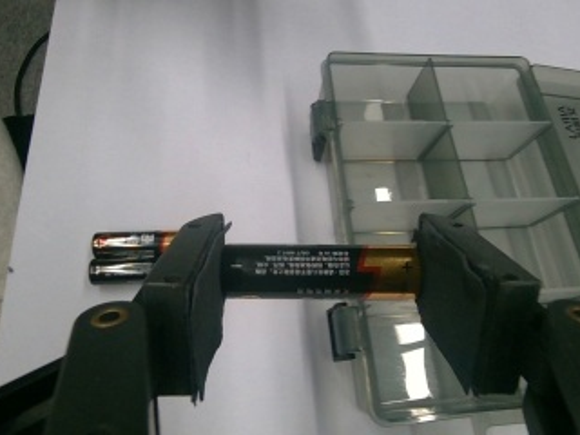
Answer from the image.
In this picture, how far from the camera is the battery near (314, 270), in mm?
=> 84 millimetres
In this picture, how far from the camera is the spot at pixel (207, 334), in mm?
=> 75 millimetres
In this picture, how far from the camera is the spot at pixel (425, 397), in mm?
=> 205 millimetres
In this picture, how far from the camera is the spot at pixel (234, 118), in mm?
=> 258 millimetres
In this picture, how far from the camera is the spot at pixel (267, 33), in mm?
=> 288 millimetres
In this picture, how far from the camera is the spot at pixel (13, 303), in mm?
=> 202 millimetres
